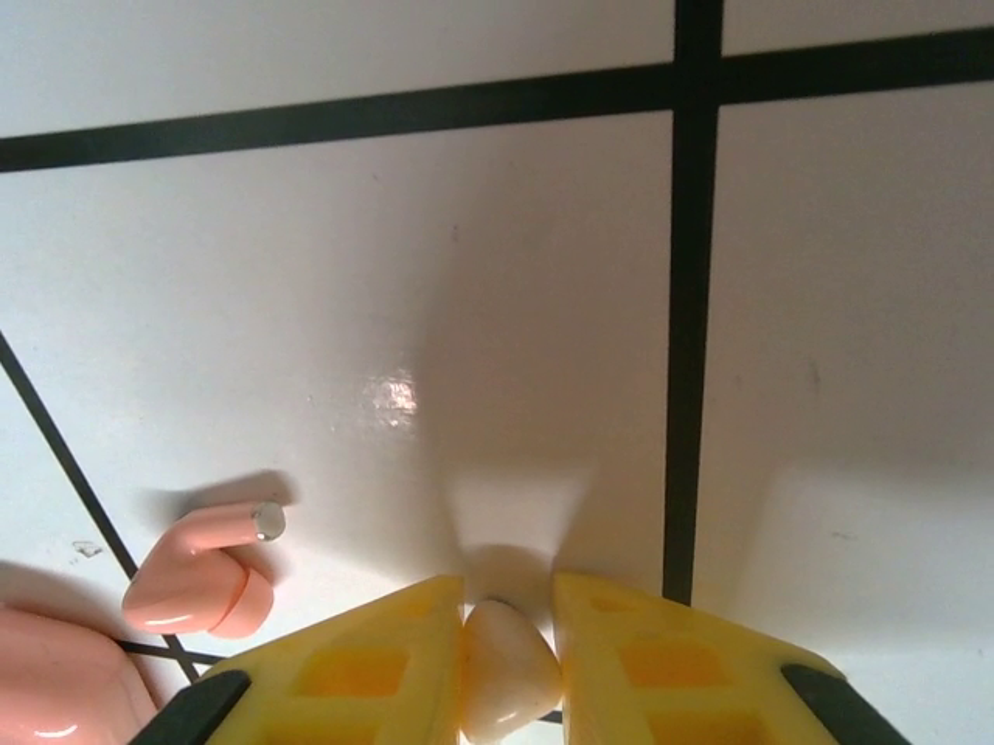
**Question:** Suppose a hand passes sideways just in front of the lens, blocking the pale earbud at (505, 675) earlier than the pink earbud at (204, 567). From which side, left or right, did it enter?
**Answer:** Right

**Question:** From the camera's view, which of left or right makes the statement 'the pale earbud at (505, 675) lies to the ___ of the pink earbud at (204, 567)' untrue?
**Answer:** Left

